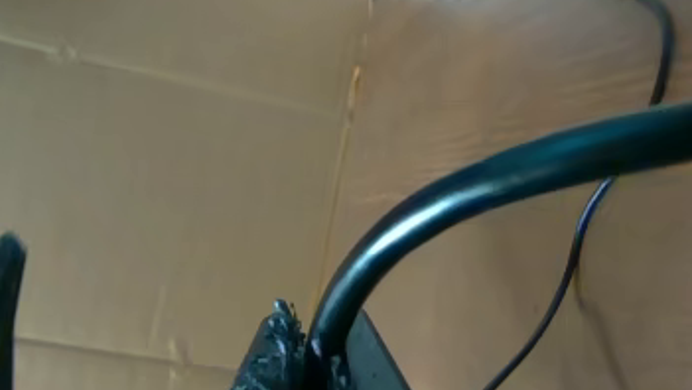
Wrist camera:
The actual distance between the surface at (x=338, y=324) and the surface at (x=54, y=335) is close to 852 millimeters.
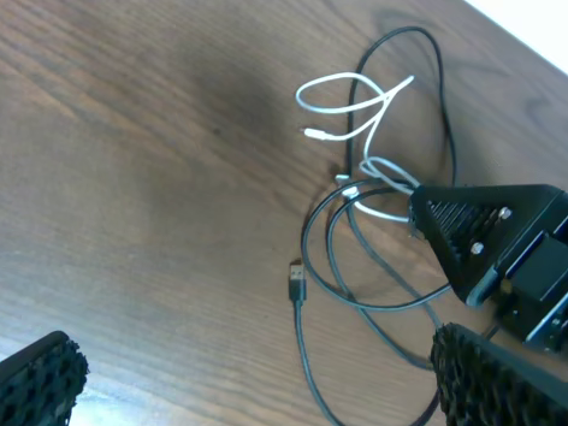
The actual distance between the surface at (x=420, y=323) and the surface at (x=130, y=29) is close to 372 millimeters.
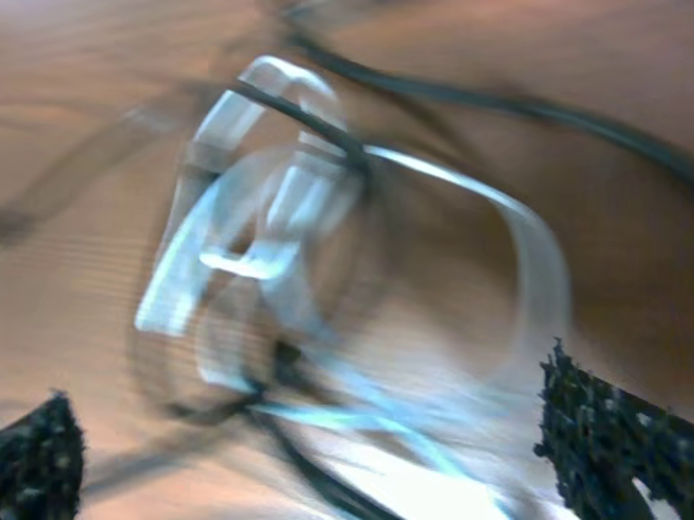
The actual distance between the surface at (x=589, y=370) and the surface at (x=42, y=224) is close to 295 millimeters.
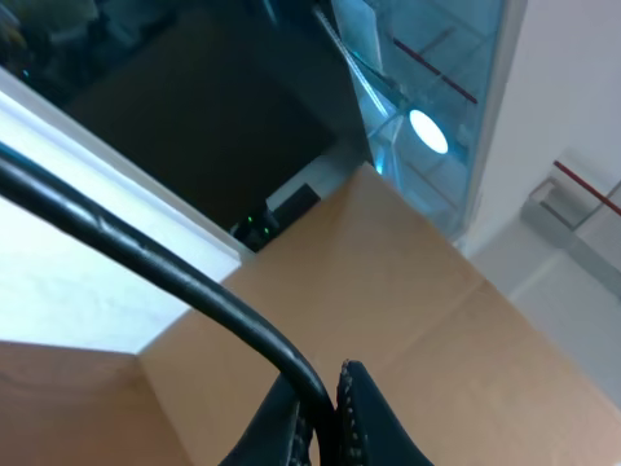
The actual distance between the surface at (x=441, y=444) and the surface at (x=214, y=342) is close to 562 millimeters.
